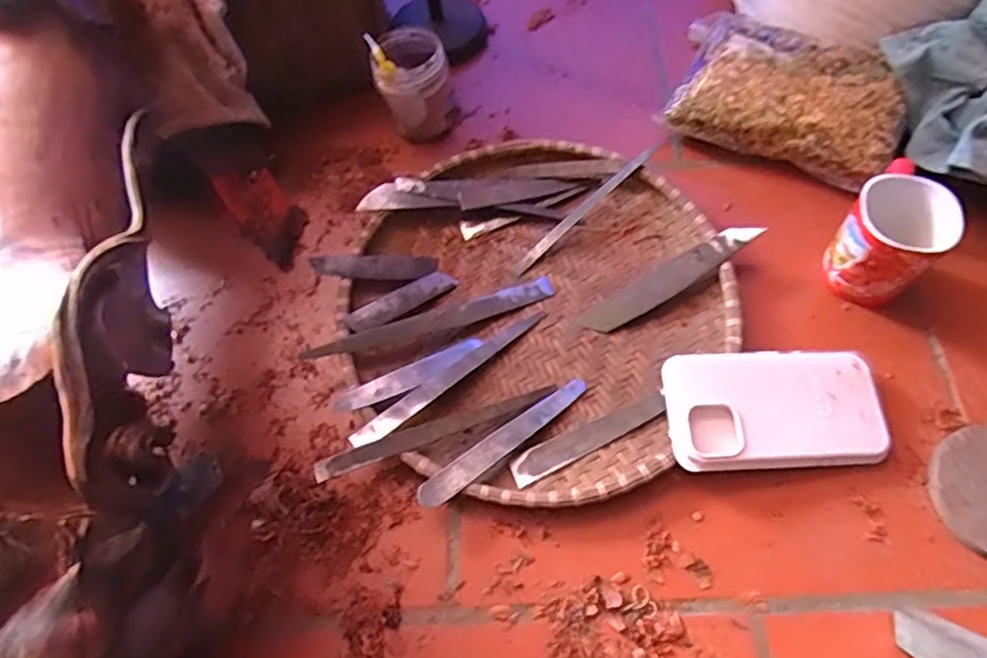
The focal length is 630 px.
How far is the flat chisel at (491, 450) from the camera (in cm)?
49.9
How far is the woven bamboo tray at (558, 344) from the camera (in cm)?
56.0
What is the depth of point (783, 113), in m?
0.585
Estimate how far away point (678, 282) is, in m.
0.557
